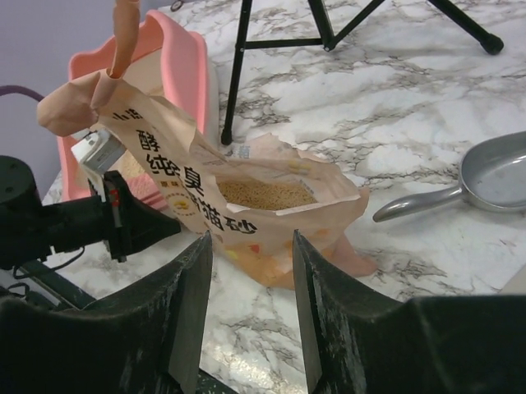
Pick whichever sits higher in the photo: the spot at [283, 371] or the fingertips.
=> the fingertips
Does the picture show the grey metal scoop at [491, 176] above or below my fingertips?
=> above
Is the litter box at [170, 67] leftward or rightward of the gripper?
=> left
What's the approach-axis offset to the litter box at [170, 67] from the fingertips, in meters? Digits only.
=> 0.369
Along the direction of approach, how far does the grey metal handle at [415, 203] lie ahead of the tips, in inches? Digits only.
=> 5.2
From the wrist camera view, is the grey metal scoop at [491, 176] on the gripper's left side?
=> no
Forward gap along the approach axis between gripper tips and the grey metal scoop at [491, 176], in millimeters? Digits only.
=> 166
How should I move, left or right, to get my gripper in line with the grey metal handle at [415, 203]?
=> right
